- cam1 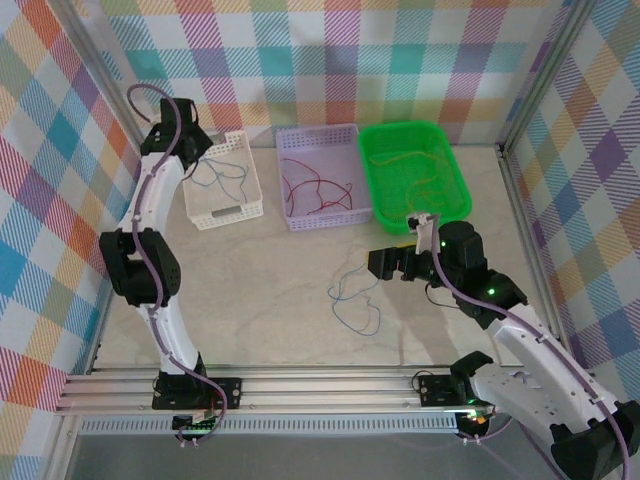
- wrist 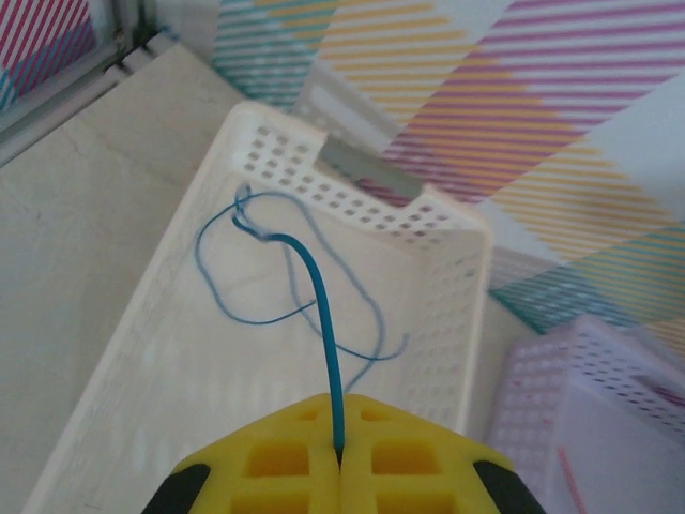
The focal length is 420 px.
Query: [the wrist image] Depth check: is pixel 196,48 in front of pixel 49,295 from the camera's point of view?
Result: No.
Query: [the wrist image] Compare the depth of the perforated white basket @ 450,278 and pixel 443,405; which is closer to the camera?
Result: Pixel 443,405.
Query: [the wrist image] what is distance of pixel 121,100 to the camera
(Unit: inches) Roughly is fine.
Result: 13 inches.
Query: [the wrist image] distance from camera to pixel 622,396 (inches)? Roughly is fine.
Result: 16 inches.
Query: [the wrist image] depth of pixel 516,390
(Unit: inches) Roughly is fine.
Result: 14 inches.
